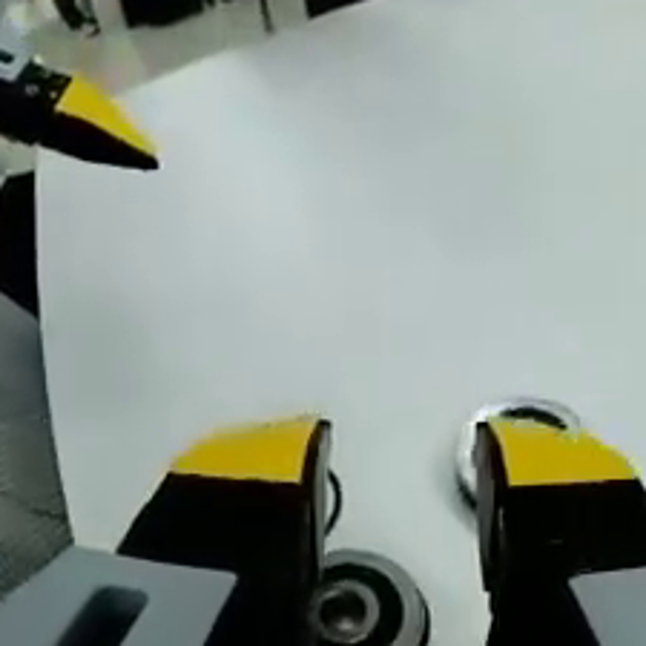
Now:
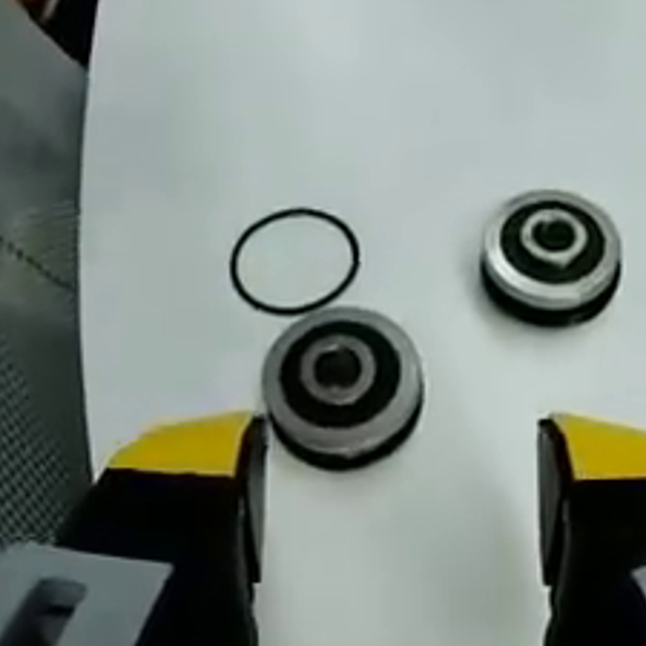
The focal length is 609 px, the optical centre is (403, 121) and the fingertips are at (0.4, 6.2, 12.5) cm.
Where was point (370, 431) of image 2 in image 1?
out of view
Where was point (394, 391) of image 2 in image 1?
[400, 624]
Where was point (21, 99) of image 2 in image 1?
out of view
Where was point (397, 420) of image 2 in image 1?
out of view
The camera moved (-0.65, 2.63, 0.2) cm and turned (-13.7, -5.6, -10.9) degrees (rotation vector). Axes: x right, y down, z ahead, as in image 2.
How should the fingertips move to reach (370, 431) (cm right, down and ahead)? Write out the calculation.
Match in image 1: out of view, so can't triangulate
Estimated depth ≈ 13.6 cm
Right of the camera ≈ -0.8 cm
Down from the camera ≈ 7.6 cm
From the fingertips = (right, down, depth) - fingertips = (-0.8, 7.6, 13.6) - (0.4, 6.2, 12.5) = (-1.2, 1.4, 1.1) cm
Between the fingers? maybe
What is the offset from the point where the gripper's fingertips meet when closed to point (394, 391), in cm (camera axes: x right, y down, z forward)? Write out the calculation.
Match in image 1: (400, 624)
Lens distortion: too large to triangulate
Estimated depth ≈ 14.2 cm
Right of the camera ≈ -0.2 cm
Down from the camera ≈ 6.8 cm
From the fingertips = (right, down, depth) - fingertips = (-0.2, 6.8, 14.2) - (0.4, 6.2, 12.5) = (-0.6, 0.6, 1.7) cm
Between the fingers? no
